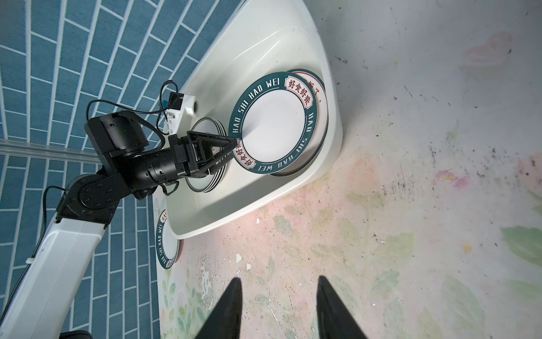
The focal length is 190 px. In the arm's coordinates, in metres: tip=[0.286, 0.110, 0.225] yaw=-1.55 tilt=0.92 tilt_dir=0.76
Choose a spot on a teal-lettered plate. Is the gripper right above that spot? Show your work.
Teal-lettered plate: pixel (273, 118)
Spot straight below the gripper: (380, 237)
Offset right in the image ≈ -0.150 m
Offset up in the image ≈ 0.190 m
Image right, in the arm's axes = (cos(yaw), sin(yaw)) = (cos(-1.55), sin(-1.55)) = (0.021, -1.000)
Image up, in the arm's axes = (-sin(yaw), cos(yaw)) = (1.000, 0.021)
Move = offset right × image right + offset up × image up = -0.150 × (0.021, -1.000) + 0.190 × (1.000, 0.021) = (0.187, 0.154) m
New position = tip + move = (0.286, 0.110) + (0.187, 0.154) = (0.473, 0.264) m
Length of the move = √(0.187² + 0.154²) = 0.242 m
Lined up (within 0.02 m)? 0.242 ≥ 0.02, so no
